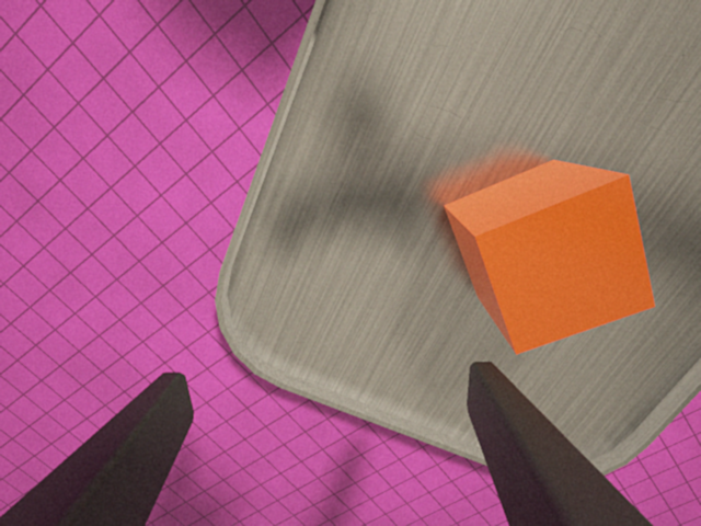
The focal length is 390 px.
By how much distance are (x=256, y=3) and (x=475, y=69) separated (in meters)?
0.07

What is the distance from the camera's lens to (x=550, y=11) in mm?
121

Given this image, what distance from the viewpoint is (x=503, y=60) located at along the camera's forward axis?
0.414ft

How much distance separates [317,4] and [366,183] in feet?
0.19

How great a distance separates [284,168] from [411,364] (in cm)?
9.7

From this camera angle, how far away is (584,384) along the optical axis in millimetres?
168

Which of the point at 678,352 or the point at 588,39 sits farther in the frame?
the point at 678,352

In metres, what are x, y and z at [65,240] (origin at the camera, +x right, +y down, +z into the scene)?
(-0.114, -0.009, 0.154)

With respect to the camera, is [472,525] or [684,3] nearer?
[684,3]

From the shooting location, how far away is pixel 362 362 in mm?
167

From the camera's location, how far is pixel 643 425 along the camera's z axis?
174 millimetres

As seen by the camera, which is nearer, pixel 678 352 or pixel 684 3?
pixel 684 3

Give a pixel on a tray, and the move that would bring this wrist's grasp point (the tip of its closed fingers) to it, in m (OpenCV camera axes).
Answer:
[433, 134], offset (0.034, -0.077, 0.036)

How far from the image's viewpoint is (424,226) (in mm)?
146

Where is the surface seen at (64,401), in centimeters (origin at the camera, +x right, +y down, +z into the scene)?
(-13.5, 6.5, 18.2)

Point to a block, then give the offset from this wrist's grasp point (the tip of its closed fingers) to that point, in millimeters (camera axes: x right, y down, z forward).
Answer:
[553,252], offset (61, -35, 7)

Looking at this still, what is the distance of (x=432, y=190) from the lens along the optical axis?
0.14 meters

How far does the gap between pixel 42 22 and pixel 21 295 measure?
4.18 inches

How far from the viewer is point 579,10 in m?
0.12
